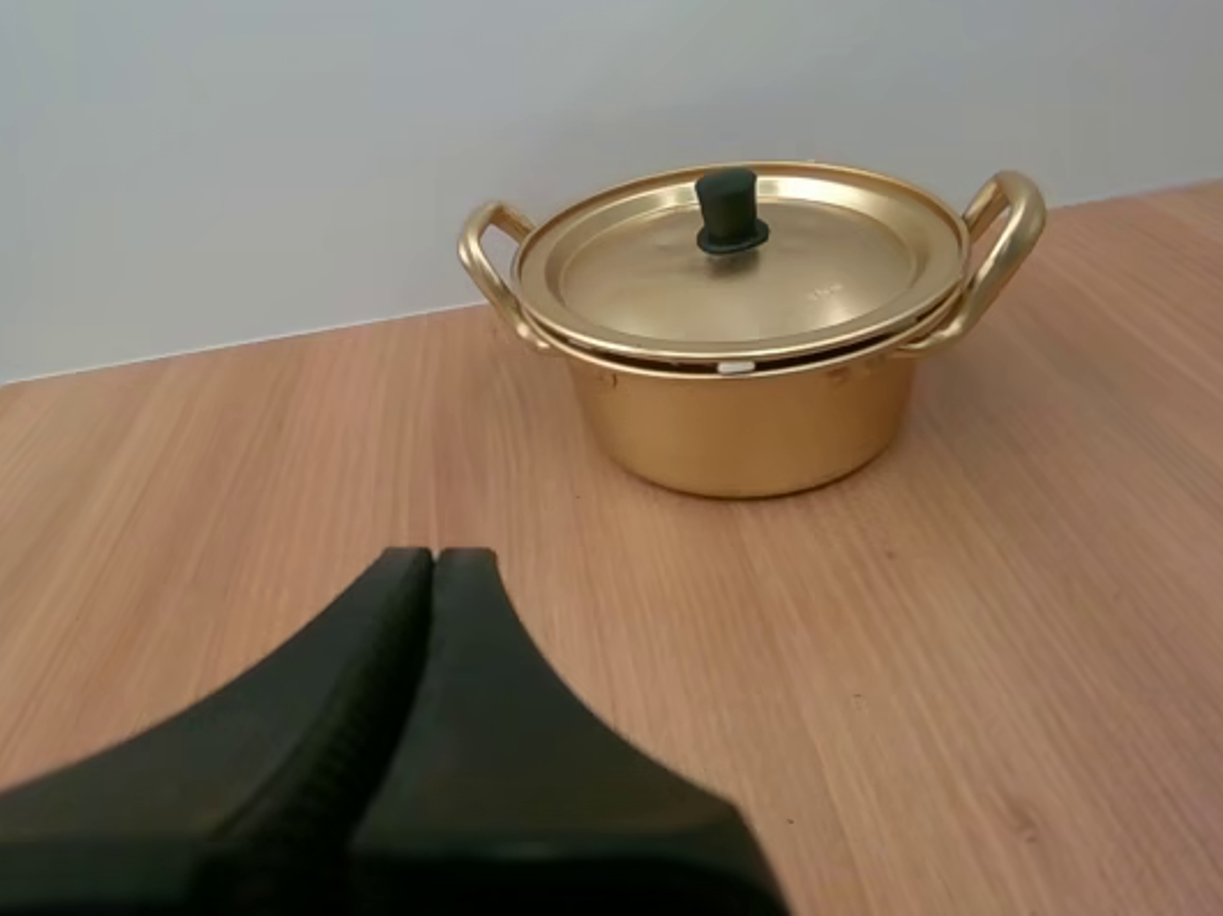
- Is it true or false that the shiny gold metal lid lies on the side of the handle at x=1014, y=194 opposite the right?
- true
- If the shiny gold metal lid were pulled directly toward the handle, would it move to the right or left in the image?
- right
